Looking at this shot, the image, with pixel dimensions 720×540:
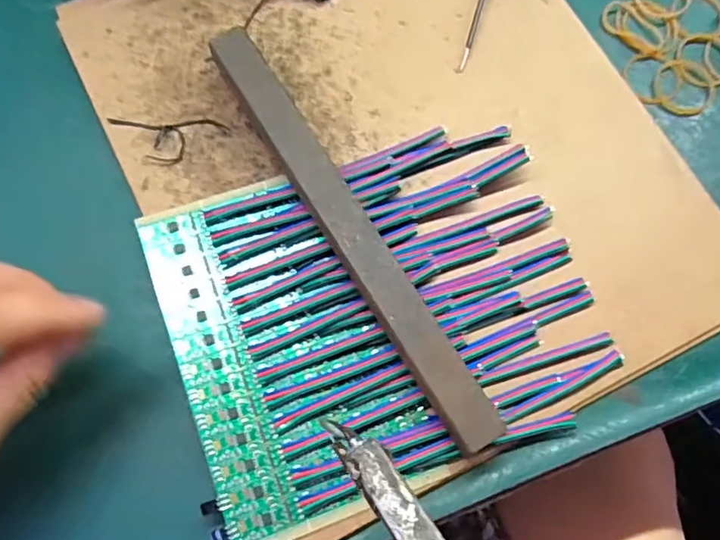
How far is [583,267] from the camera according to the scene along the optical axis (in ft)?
0.877

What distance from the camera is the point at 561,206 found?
27.9cm

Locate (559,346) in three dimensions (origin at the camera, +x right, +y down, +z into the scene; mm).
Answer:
(94, 37, 255)

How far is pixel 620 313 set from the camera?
25.8cm

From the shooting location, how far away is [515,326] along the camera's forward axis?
10.10 inches

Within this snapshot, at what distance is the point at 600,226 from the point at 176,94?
0.231 meters

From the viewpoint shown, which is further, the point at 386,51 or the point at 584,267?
the point at 386,51

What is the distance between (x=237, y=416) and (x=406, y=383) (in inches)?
3.05

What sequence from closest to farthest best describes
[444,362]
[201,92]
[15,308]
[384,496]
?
[384,496] < [15,308] < [444,362] < [201,92]

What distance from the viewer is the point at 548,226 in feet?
0.903

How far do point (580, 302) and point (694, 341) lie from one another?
0.190 ft

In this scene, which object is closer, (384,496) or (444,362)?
(384,496)

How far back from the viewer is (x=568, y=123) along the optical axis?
29.5cm

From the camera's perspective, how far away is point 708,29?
322 mm

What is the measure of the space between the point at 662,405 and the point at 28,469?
29.3cm

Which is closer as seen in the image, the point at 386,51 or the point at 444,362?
the point at 444,362

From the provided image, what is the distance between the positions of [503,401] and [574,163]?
131 millimetres

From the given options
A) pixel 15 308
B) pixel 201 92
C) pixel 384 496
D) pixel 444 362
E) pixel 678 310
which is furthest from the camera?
pixel 201 92

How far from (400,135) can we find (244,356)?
0.460 feet

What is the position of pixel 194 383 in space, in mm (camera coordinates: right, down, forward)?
(-74, 52, 248)

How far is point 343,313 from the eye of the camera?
0.260 meters

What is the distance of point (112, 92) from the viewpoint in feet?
1.010

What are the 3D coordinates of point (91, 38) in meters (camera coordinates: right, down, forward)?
(-0.145, -0.124, 0.319)
